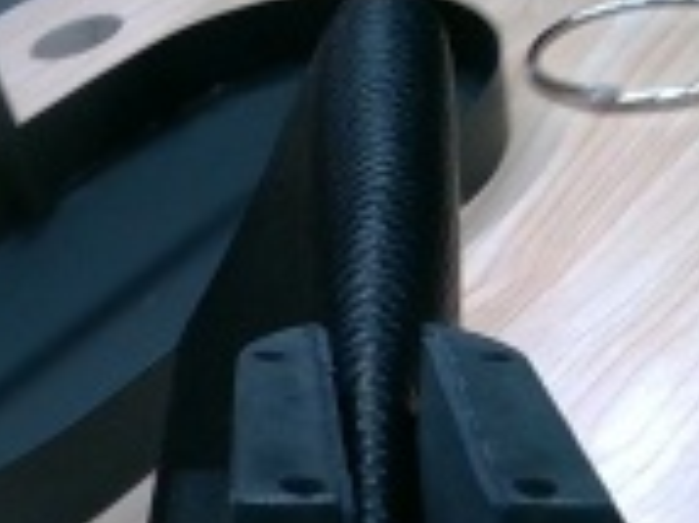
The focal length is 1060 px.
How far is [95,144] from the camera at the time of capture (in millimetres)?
414

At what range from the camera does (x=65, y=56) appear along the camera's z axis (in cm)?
53.2

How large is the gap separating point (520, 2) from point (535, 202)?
15.4cm

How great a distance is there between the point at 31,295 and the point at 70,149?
3.03 inches

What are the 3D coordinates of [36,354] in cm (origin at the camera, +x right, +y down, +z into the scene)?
(-9.8, 2.9, 32.6)

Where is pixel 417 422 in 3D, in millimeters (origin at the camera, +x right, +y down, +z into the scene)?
(8, 18, 120)

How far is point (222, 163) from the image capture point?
1.312ft

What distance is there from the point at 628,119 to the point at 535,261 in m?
0.08

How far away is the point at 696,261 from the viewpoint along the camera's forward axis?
29.9 centimetres

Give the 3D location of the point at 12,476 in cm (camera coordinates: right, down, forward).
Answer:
(-8.0, 5.1, 24.2)

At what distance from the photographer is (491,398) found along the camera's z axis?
0.09 meters

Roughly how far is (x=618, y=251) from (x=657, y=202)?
2.5 cm

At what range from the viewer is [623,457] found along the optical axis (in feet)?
0.81

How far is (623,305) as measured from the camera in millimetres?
290

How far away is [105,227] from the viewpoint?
38.0 centimetres

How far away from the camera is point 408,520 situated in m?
0.10

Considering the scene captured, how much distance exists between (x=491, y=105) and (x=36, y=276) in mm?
163
